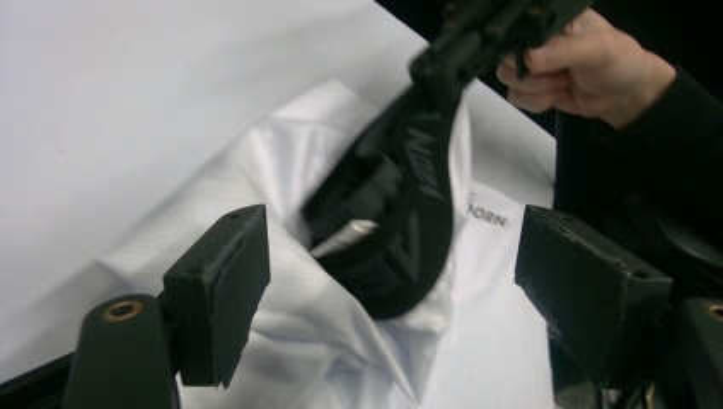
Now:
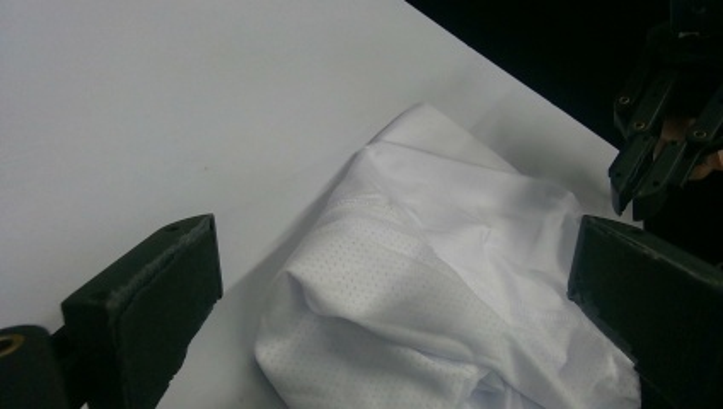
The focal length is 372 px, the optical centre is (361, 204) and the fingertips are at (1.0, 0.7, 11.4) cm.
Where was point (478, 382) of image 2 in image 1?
[334, 362]
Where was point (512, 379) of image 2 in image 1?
[360, 352]
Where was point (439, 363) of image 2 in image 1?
[284, 346]
